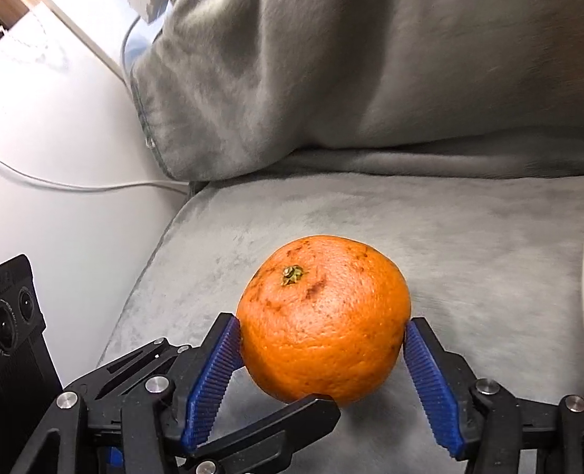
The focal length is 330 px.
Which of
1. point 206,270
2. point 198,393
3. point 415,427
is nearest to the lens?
point 198,393

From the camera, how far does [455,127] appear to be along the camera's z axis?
0.18 metres

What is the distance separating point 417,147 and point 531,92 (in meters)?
0.11

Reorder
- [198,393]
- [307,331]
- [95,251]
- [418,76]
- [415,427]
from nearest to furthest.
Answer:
[198,393] → [307,331] → [415,427] → [418,76] → [95,251]

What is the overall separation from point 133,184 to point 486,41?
17.04 inches

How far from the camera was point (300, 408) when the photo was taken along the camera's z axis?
9.5cm

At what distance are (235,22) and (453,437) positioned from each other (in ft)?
0.79

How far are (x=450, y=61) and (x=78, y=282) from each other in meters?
0.46

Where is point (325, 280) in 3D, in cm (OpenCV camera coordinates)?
(1.2, 1.5, 11.1)

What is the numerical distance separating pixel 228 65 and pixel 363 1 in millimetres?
126

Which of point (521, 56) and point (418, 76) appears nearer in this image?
point (521, 56)

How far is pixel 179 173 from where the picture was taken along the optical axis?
1.261 feet

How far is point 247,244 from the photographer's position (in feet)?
1.00

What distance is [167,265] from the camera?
385 millimetres

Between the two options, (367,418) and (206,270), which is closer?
(367,418)

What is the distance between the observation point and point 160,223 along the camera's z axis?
448 millimetres

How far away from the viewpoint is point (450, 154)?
0.20 m

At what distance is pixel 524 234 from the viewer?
0.495ft

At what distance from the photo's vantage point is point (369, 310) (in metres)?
0.11

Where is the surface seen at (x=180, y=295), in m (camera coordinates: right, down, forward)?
(-0.120, 0.062, 0.330)

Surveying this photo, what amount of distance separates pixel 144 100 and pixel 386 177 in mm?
300

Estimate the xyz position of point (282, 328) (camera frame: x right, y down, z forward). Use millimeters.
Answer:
(-3, 31, 108)

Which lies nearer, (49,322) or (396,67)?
(396,67)
